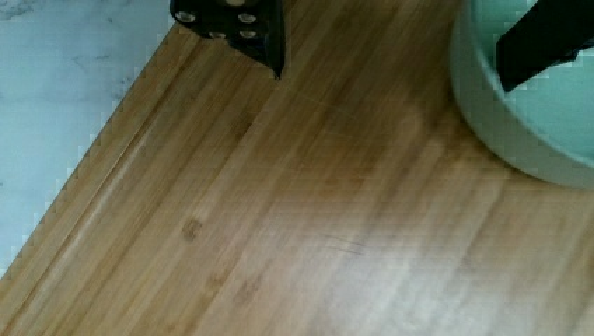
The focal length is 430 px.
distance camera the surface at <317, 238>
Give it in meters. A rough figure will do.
0.19 meters.
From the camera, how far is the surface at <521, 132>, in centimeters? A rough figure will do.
Close to 15 centimeters.
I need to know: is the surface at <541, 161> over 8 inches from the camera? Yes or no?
no
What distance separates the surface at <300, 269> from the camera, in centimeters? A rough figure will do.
Looks like 19 centimeters.
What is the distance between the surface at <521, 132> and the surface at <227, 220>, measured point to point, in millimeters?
They're about 125 millimeters apart.
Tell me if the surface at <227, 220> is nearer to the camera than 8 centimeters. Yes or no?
no
